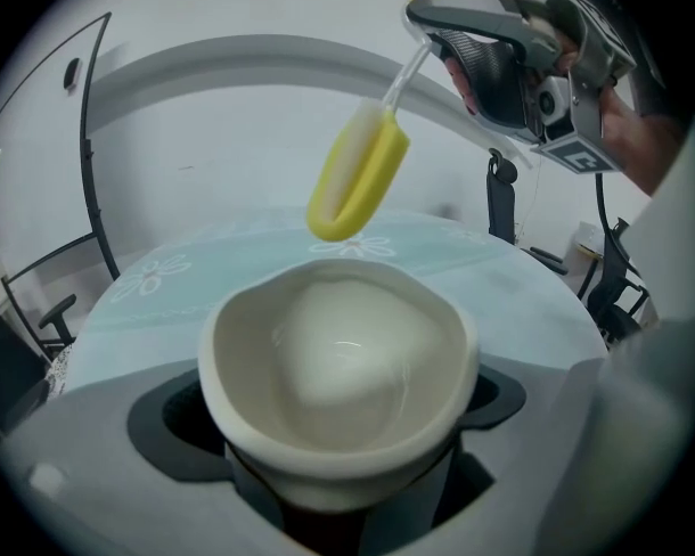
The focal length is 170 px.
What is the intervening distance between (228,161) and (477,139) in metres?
1.937

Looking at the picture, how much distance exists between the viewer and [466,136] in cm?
101.2

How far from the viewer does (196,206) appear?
60.4cm

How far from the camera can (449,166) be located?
1.079 m

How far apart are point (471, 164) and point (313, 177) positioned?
55.56 inches

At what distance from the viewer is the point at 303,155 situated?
704mm

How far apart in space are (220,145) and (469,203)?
1.912 meters

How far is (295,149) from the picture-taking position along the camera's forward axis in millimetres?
677

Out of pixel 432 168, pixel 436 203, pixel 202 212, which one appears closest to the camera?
pixel 202 212

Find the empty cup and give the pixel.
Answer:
(338, 360)

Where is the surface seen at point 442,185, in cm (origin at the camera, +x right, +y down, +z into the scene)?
(73.4, -70.3, 112.5)

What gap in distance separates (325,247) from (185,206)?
80.6cm

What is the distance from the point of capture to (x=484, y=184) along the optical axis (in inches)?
52.53

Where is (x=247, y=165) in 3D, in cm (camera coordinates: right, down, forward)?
(-45.3, -51.1, 62.6)

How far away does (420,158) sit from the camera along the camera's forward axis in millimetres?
957

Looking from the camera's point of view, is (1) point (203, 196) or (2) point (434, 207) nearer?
(1) point (203, 196)

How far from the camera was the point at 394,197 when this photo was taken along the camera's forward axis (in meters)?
1.009
